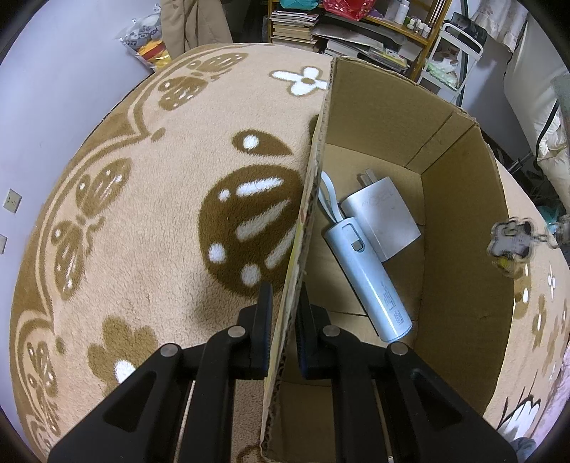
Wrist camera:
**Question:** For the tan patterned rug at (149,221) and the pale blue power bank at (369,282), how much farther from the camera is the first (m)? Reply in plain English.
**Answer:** Just about 0.032 m.

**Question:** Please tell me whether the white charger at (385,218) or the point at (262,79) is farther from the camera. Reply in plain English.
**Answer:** Looks like the point at (262,79).

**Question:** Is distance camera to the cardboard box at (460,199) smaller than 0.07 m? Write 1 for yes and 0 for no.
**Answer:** 0

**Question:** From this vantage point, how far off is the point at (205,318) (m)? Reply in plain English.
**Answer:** About 0.167 m.

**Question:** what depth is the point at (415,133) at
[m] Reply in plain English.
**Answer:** Approximately 0.167 m.

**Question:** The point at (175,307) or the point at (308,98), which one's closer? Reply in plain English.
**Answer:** the point at (175,307)

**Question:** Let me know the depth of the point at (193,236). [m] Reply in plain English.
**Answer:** It's 0.187 m away.

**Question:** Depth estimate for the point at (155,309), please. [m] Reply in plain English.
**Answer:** Its depth is about 0.166 m.

